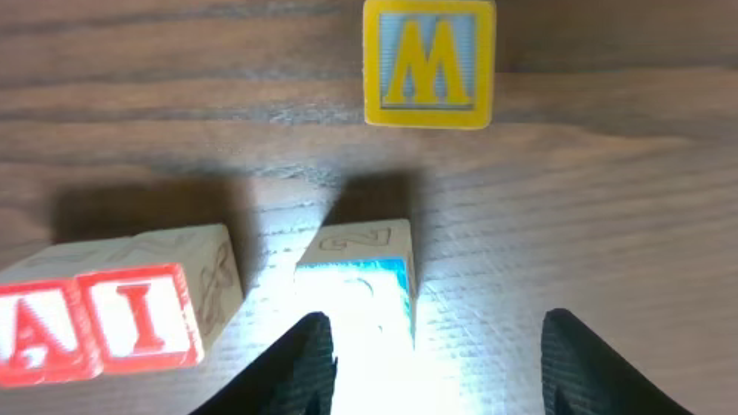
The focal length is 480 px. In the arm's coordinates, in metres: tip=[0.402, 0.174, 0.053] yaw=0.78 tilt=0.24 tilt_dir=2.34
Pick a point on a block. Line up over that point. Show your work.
Block: pixel (427, 33)
Going straight down, the gripper lands at: (431, 243)
Error right in the picture: about 0.000 m
Error up in the picture: about 0.062 m
Picture right, in the arm's axes = (cos(yaw), sin(yaw)) = (cos(0.78), sin(0.78)) = (0.711, 0.703)
Picture up, in the arm's axes = (-sin(yaw), cos(yaw)) = (-0.703, 0.711)
Move = error right * picture right + error up * picture up = 0.000 * (0.711, 0.703) + 0.062 * (-0.703, 0.711) = (-0.044, 0.044) m
Goal = tip + move = (0.402, 0.174) + (-0.044, 0.044) = (0.358, 0.218) m
Length of the move = sqrt((-0.044)^2 + 0.044^2) = 0.062 m
Lined up before moving (within 0.02 m)? 0.062 >= 0.02, so no
